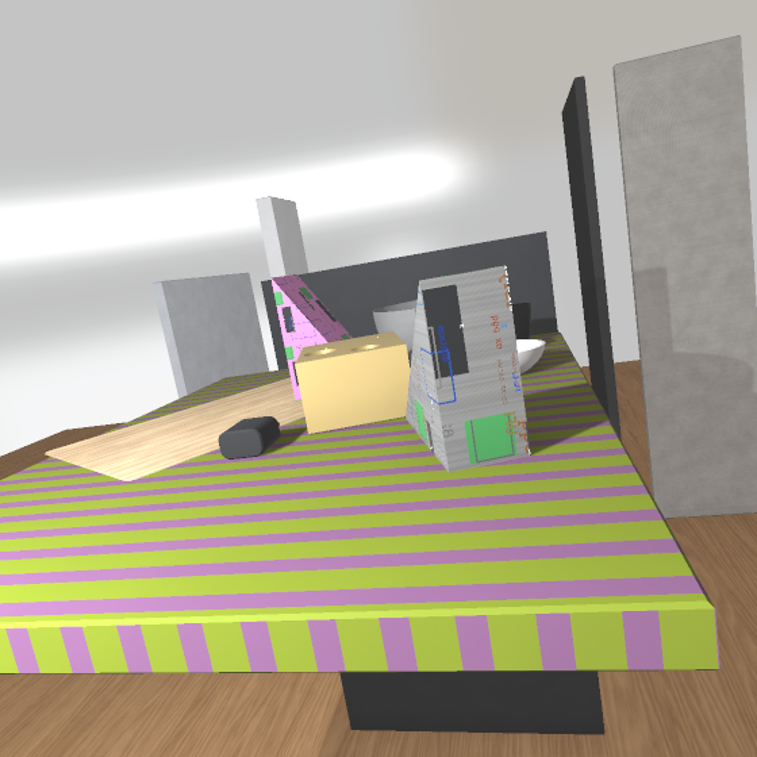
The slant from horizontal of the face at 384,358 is 90 degrees.
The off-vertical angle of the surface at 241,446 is 0 degrees.
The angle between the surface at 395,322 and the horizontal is 86 degrees.
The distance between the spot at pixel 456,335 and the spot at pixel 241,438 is 22 cm.
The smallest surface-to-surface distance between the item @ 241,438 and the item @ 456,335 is 12 cm.
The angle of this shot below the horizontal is 10 degrees.
